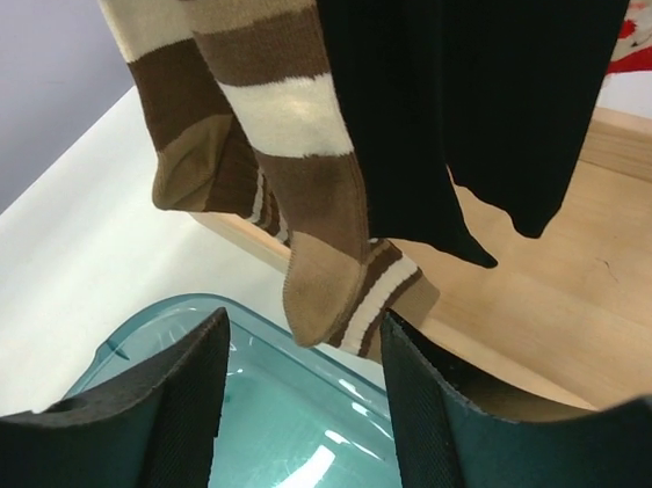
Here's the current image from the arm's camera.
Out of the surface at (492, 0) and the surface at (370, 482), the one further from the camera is the surface at (370, 482).
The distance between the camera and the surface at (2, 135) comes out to 58.3 cm.
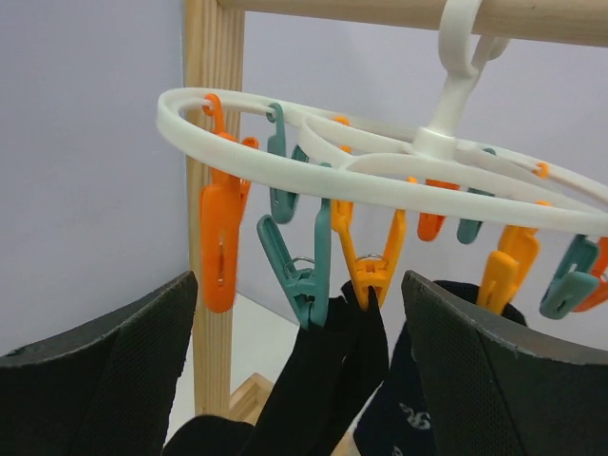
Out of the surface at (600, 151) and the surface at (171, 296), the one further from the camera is the surface at (600, 151).
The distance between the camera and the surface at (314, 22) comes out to 54.7 cm.
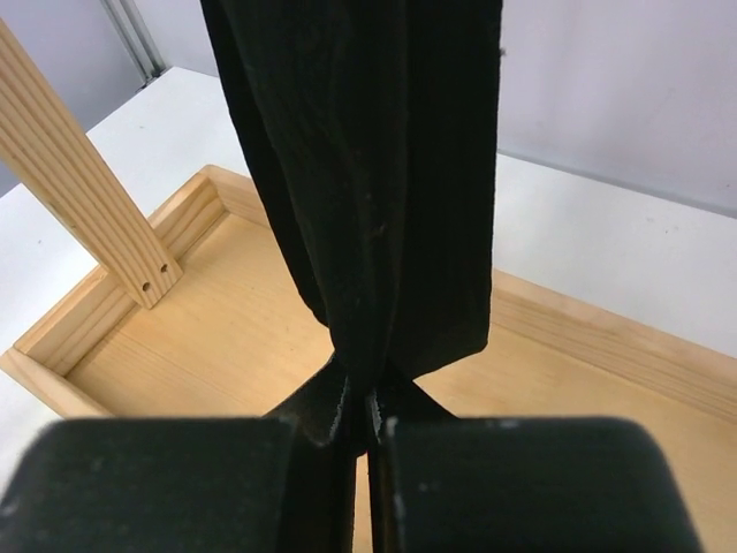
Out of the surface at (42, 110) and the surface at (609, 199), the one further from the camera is the surface at (609, 199).
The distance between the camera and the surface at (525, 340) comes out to 34.4 cm.
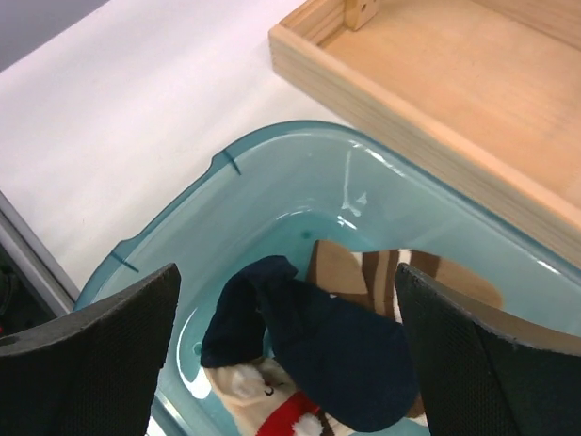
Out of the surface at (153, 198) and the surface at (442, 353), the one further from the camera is the surface at (153, 198).
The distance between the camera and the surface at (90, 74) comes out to 42.4 cm.
